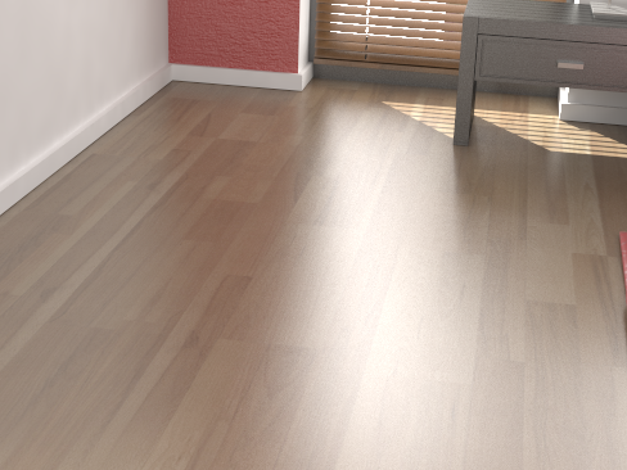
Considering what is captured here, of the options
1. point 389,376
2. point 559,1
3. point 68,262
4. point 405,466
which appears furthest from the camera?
point 559,1

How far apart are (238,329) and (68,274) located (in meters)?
0.48

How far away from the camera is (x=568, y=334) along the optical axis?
2433 millimetres

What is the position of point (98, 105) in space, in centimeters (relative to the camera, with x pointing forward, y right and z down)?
(367, -68, -41)

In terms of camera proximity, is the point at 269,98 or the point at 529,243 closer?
the point at 529,243

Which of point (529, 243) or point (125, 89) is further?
point (125, 89)

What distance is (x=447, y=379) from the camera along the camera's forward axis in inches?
88.0

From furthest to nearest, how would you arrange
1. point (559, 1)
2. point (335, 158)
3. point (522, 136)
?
1. point (559, 1)
2. point (522, 136)
3. point (335, 158)

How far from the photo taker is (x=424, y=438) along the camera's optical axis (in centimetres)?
203

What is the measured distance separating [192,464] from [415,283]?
0.90 m

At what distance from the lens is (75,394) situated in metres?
2.14

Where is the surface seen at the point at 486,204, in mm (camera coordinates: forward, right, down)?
(3187, 487, -85)

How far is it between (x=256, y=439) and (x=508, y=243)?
44.9 inches

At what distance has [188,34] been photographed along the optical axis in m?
4.31

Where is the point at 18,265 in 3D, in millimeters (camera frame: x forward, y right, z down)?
(2693, -684, 70)

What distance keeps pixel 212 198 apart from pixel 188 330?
2.68 feet

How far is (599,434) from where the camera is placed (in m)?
2.05

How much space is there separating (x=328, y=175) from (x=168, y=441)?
151 centimetres

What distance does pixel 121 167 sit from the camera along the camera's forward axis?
3382 millimetres

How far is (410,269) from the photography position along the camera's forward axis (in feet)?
9.00

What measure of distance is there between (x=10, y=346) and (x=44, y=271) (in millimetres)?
372

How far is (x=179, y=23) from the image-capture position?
14.1ft

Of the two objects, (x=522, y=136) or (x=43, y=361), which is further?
(x=522, y=136)
